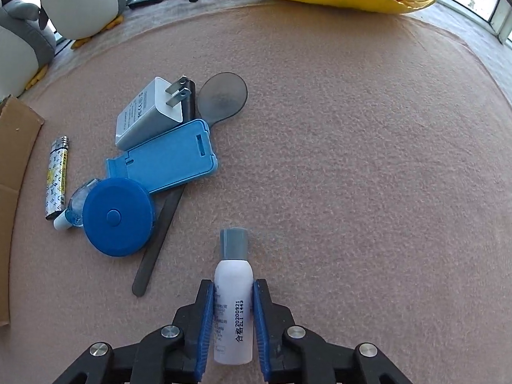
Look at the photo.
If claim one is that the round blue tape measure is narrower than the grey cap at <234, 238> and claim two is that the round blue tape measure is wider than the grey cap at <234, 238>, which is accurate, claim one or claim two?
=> claim two
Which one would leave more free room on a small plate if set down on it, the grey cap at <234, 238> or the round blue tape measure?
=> the grey cap
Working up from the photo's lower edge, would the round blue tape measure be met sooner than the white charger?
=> yes
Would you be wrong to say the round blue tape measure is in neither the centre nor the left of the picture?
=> yes
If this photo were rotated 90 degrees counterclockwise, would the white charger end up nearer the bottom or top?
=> bottom
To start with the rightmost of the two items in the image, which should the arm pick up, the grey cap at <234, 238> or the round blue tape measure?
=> the grey cap
